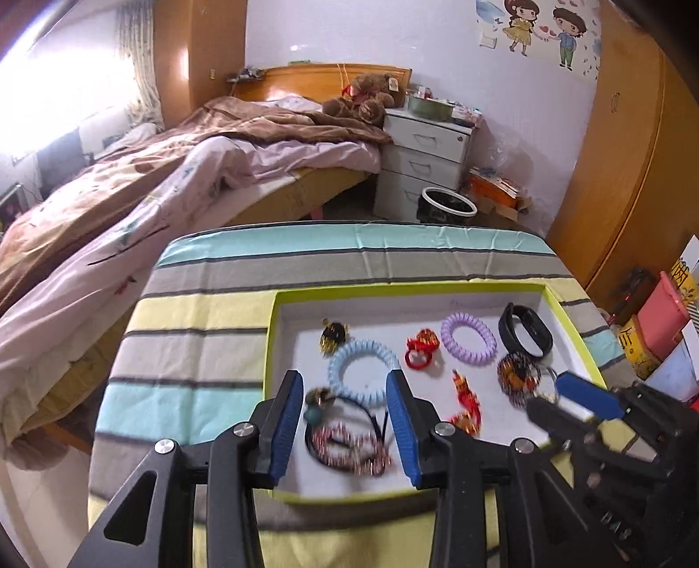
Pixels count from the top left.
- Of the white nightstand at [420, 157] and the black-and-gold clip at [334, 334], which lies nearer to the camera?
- the black-and-gold clip
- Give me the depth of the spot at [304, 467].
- 13.8 centimeters
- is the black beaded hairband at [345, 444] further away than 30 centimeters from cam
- no
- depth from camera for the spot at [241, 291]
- 25.0 centimeters
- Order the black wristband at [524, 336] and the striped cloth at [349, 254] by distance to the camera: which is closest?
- the black wristband
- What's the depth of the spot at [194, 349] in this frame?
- 19.4 centimeters
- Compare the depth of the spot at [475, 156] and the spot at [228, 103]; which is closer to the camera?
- the spot at [475, 156]
